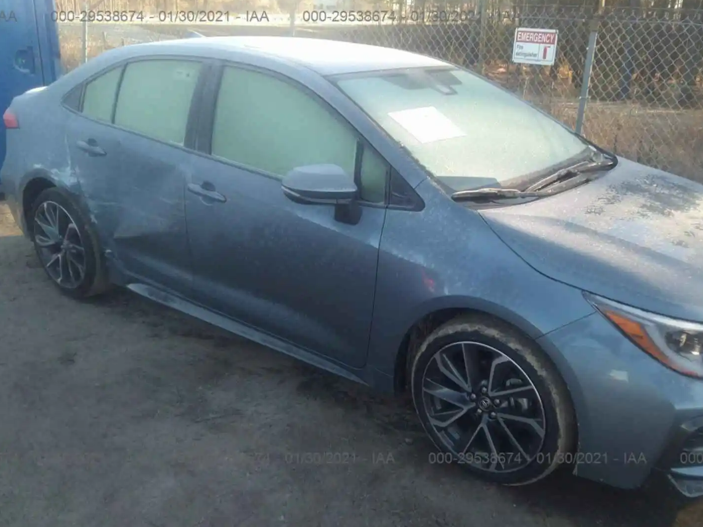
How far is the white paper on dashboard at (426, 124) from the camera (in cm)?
319.3
